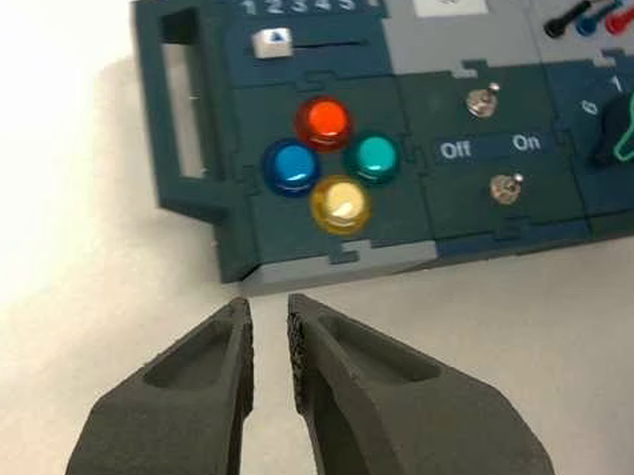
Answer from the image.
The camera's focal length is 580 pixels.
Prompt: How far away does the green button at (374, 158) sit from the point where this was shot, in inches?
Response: ~13 in

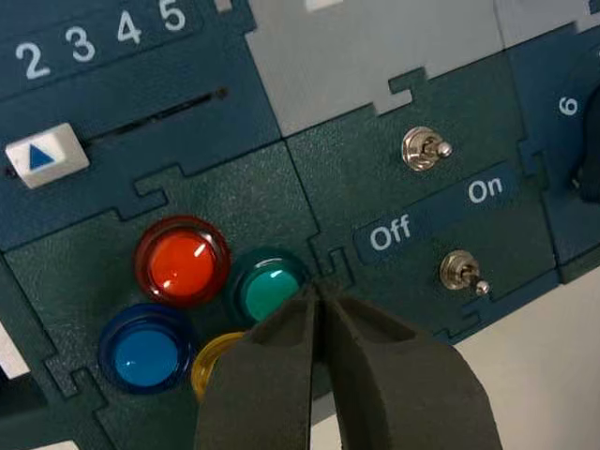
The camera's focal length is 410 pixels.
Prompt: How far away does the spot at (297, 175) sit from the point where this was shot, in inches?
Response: ~6 in

